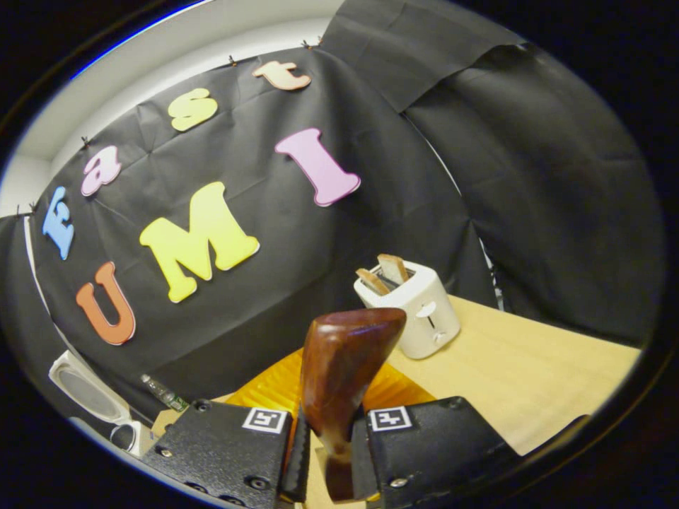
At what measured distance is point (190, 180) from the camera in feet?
2.002

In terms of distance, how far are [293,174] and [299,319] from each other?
0.516 metres

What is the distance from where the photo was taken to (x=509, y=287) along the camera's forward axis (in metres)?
0.792

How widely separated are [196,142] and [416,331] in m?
0.924

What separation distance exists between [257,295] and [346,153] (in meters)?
0.606

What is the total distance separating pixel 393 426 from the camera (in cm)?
5.5

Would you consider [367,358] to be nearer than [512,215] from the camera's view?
Yes

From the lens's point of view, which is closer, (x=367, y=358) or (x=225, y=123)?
(x=367, y=358)

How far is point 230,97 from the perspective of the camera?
0.641 m

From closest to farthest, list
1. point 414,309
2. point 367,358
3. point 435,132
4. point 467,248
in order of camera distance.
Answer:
point 367,358
point 414,309
point 435,132
point 467,248

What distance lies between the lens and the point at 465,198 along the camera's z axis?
78.2 cm

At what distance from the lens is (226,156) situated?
2.114 ft

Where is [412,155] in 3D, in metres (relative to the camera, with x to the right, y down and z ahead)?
(0.281, -0.422, 0.762)

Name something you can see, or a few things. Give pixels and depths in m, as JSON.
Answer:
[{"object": "wooden spoon", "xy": [343, 367], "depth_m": 0.060}]

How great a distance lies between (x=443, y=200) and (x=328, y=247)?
0.490 meters

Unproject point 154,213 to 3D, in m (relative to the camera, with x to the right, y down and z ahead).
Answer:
(-0.614, -0.163, 0.566)

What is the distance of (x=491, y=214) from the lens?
706 millimetres

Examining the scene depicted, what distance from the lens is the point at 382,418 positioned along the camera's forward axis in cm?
6.1
